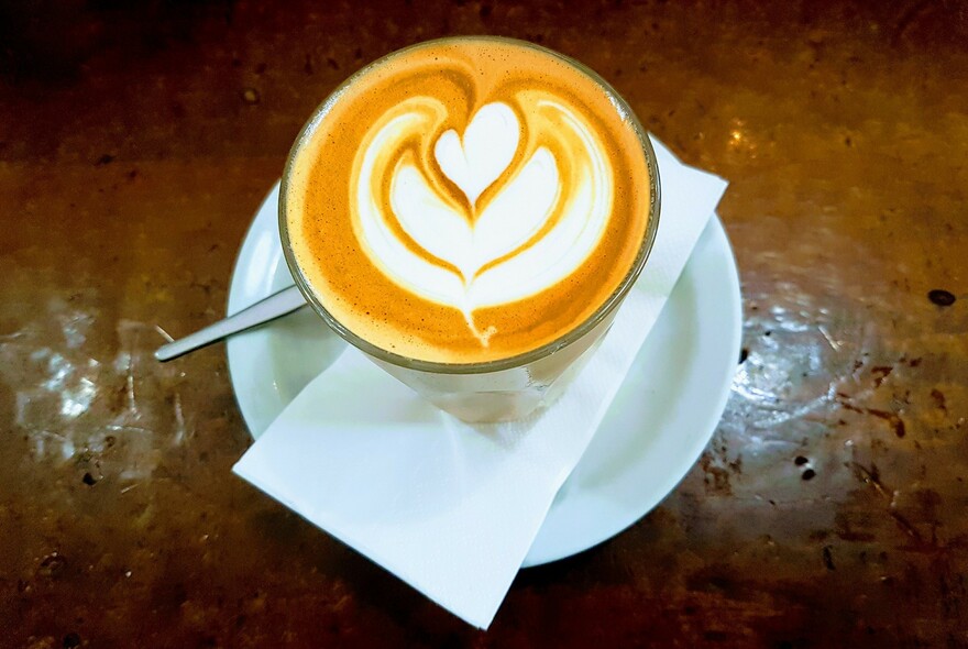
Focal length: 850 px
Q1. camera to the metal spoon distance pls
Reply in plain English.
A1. It's 23.6 centimetres away.

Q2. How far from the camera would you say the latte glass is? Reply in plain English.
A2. Close to 18.3 centimetres.

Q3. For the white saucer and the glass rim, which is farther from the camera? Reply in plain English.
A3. The white saucer is further.

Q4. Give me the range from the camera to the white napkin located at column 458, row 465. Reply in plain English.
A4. 21.6 centimetres.

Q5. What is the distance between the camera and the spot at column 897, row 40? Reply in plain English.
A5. Maybe 29.3 centimetres.

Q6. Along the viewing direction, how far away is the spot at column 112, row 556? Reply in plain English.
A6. The depth is 24.8 centimetres.

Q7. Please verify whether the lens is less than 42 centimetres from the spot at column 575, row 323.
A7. yes

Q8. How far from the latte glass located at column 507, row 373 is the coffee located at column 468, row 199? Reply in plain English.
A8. Somewhere around 4.4 centimetres.

